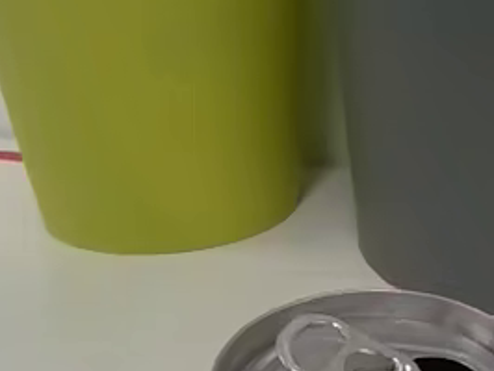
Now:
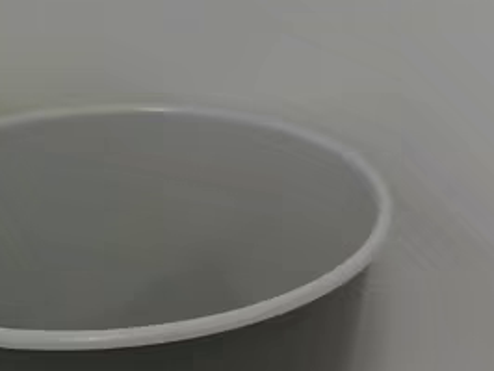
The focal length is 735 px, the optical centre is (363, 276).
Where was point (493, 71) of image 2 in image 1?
out of view
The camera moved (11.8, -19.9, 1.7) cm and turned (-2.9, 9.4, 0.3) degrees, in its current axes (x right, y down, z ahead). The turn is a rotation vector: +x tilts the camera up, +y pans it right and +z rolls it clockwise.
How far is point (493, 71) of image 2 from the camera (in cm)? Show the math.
In image 1: out of view, so can't triangulate
Depth by eye ≈ 34.4 cm
